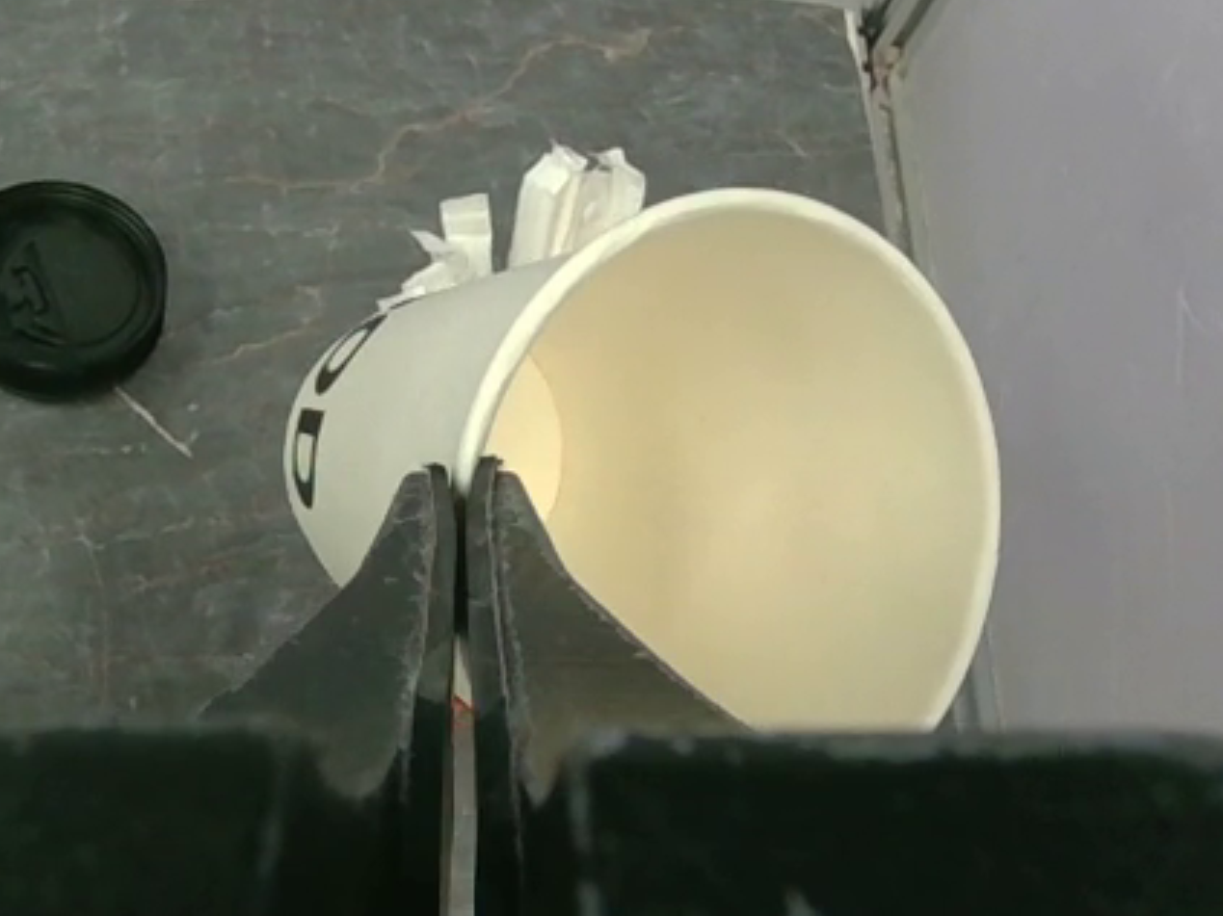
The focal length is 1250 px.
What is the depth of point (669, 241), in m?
0.169
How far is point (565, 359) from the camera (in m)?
0.217
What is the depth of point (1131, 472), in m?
0.510
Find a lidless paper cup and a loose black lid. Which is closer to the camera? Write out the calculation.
Lidless paper cup: at (735, 440), depth ≈ 20.1 cm
Loose black lid: at (59, 284), depth ≈ 54.5 cm
Depths: 20.1 < 54.5
Closer to the camera: lidless paper cup
